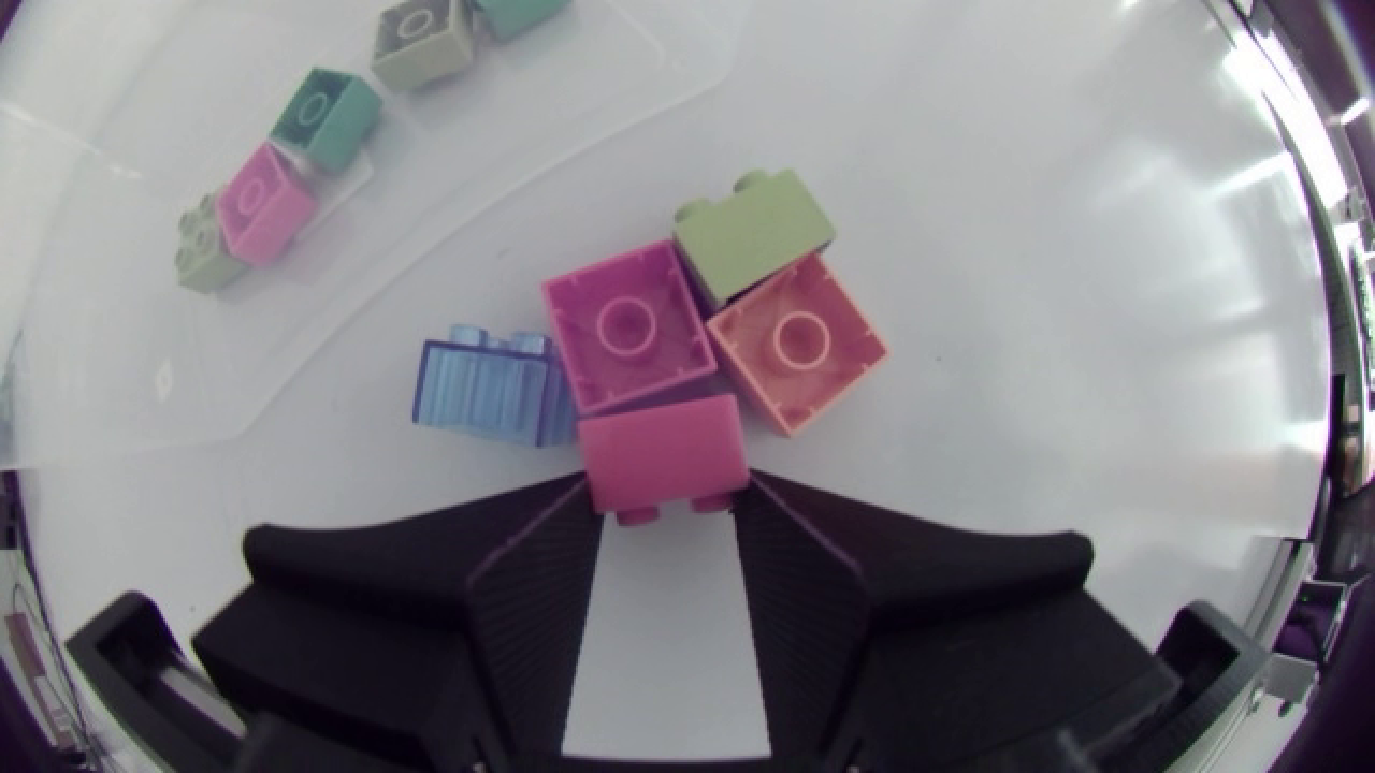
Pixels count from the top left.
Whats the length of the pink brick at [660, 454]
0.029 m
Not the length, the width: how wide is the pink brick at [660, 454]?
0.018 m
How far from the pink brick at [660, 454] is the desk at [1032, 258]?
0.140 m
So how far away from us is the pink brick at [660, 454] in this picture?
0.088 m
